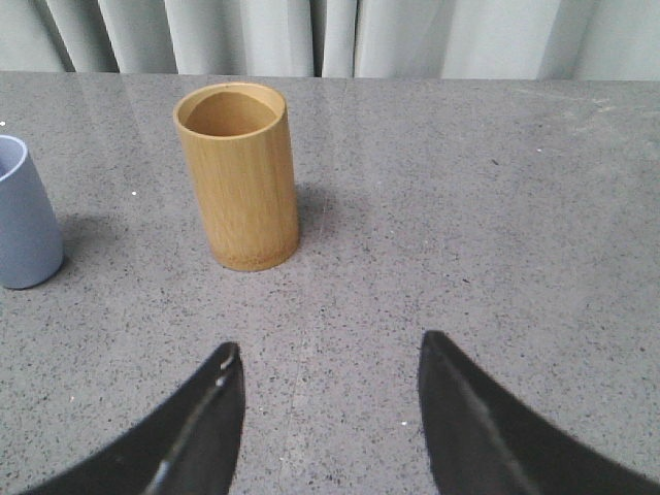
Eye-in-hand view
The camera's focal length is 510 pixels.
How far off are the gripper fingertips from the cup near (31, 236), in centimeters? 35 centimeters
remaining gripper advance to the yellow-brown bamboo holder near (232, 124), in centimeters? 31 centimeters
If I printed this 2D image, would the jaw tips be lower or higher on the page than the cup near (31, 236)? Lower
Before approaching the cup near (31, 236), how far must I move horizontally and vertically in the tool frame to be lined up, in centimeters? Left by 22 centimeters / down by 6 centimeters
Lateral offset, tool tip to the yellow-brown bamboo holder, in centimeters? Left by 8 centimeters
